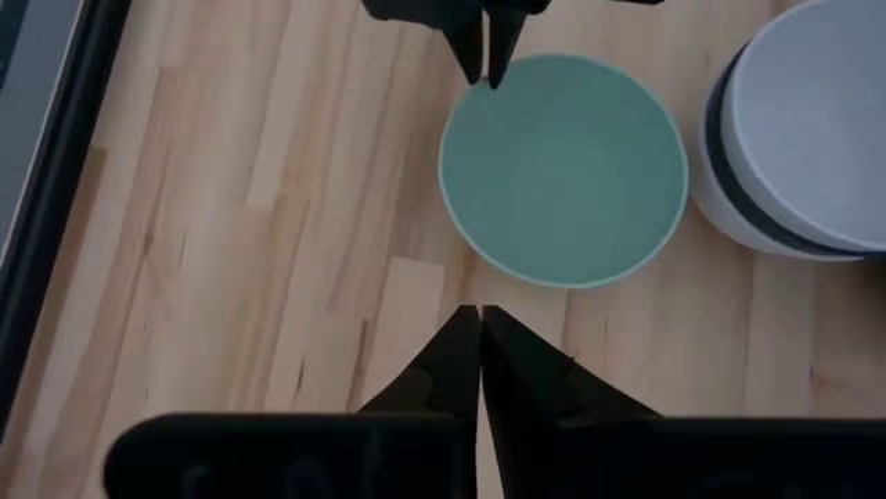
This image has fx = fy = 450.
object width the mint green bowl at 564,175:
150 millimeters.
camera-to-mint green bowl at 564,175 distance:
313 millimeters.
